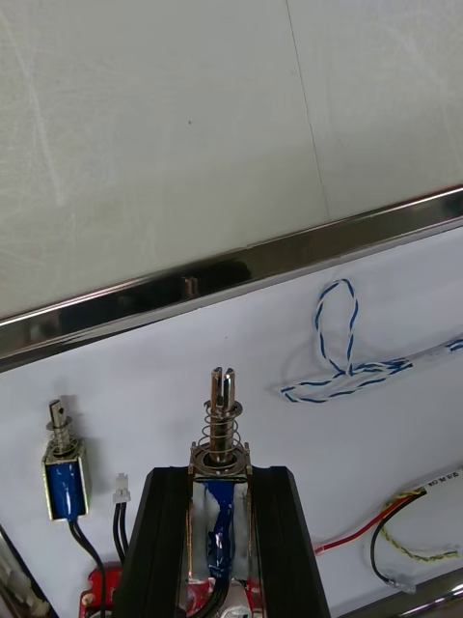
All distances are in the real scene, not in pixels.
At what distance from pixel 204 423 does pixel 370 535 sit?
12.5 cm

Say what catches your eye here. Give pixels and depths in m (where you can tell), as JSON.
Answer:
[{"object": "twisted cable", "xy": [338, 372]}, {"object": "metal tray", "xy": [240, 276], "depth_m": 0.126}]

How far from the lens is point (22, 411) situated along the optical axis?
155 millimetres

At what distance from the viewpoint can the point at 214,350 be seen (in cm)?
16.3

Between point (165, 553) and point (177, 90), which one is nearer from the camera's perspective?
point (165, 553)

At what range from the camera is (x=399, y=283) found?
17.1 centimetres

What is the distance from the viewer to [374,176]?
0.159 meters

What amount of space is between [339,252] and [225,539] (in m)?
0.094

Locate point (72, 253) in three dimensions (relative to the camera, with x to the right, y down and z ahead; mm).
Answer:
(-57, -18, 145)

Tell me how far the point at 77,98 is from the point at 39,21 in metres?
0.025

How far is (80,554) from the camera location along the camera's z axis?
0.586 feet

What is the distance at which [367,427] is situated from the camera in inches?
7.43

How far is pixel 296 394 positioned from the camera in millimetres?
176

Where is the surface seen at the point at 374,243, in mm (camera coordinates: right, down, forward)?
(54, -20, 134)

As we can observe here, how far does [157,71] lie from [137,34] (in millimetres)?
13

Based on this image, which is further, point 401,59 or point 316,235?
point 401,59

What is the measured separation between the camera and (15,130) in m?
0.131
